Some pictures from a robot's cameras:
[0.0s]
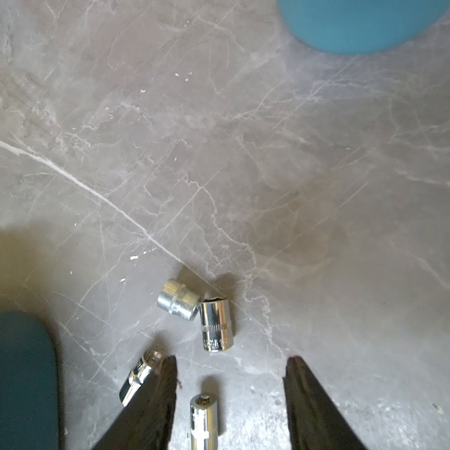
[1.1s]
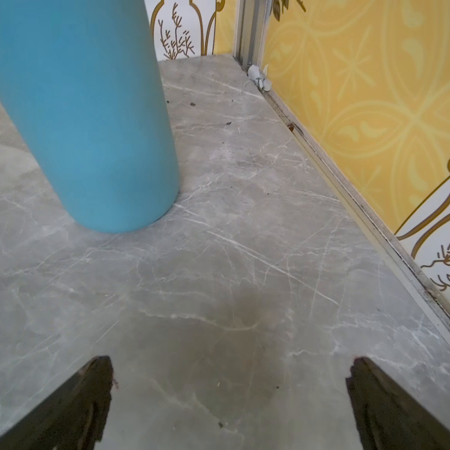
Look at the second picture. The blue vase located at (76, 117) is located 5.5 inches from the end effector's fingertips.
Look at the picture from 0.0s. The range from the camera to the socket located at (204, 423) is 5.7 inches.
